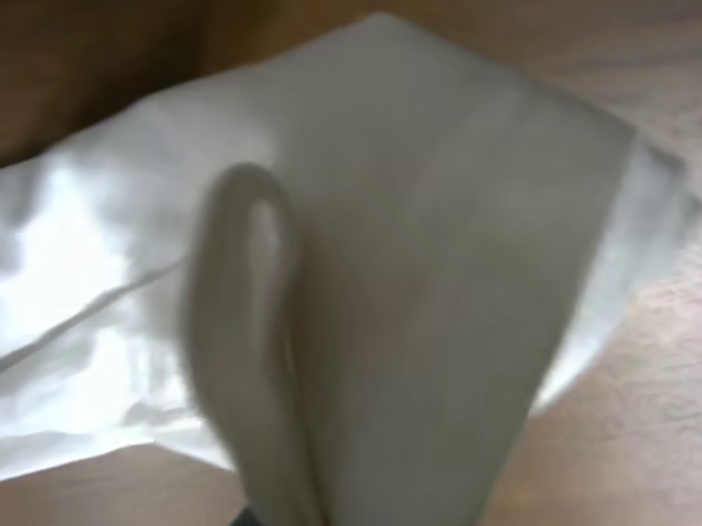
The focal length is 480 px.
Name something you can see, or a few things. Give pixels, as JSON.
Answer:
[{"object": "white cloth", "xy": [387, 218]}]

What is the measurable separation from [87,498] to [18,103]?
23.5 cm

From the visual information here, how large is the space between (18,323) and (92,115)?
0.099m

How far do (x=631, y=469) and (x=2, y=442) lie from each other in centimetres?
31.2

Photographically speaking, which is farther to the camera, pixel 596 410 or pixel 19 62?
pixel 596 410

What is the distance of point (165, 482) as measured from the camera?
0.263 metres

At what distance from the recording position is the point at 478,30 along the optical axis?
13.7cm

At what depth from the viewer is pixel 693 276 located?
0.172 metres

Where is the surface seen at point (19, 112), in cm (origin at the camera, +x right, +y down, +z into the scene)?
(-11.5, -5.2, 16.1)

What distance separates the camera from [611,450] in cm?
22.1

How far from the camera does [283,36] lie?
0.466 ft

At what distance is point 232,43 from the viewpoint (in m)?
0.144

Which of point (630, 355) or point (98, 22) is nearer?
point (98, 22)

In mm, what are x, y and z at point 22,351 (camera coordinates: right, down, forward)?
(-141, 38, 200)

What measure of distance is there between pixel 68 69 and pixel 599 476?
0.280m

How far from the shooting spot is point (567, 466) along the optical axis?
23.0 centimetres

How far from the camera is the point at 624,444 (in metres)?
0.219

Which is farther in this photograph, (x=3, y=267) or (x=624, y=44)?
(x=3, y=267)
